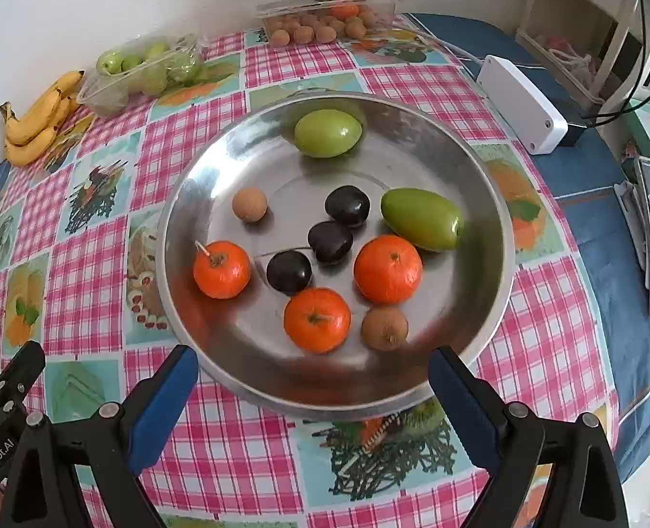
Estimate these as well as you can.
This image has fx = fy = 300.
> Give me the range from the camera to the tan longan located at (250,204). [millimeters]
Around 195 mm
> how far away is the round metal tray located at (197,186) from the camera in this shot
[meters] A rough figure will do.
Around 0.20 m
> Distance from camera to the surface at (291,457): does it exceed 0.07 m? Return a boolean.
True
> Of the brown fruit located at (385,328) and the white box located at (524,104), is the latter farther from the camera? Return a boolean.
True
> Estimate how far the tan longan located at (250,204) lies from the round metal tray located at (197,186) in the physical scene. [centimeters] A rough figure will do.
Around 5 cm
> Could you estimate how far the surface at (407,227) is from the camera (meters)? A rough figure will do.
Around 0.18 m
